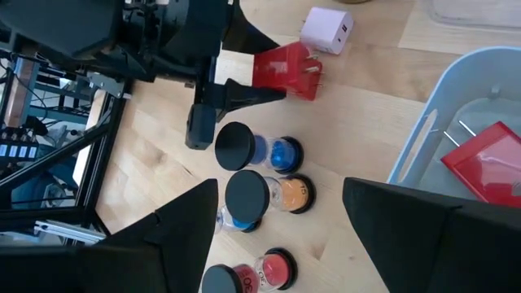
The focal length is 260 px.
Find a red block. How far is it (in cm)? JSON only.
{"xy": [286, 65], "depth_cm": 27.3}
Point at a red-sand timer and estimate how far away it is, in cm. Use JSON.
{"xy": [266, 277], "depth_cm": 28.7}
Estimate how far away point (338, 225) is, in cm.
27.7
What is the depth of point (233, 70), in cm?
40.3
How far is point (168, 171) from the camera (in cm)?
47.4
